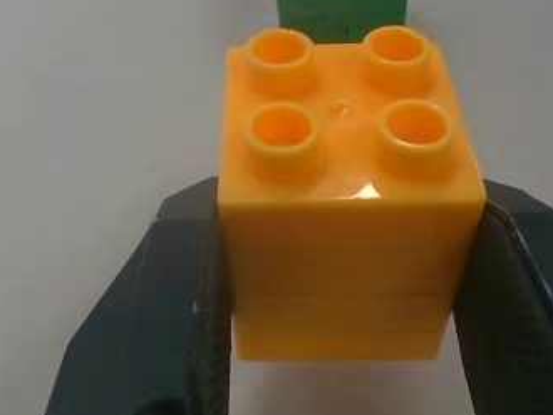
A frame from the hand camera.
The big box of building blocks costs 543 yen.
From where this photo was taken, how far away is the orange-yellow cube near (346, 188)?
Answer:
80 mm
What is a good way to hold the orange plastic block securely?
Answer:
Press evenly on its flat opposite sides so that it doesn't slip or twist.
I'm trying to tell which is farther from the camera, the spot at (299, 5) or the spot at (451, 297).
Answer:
the spot at (299, 5)
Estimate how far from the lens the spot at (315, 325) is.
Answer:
96 mm
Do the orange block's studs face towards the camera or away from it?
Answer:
The studs face towards the camera.
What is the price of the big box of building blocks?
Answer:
543 yen
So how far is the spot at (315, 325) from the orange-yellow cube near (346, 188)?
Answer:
25 mm
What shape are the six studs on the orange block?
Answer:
The orange block has four studs, not six, and they are round.
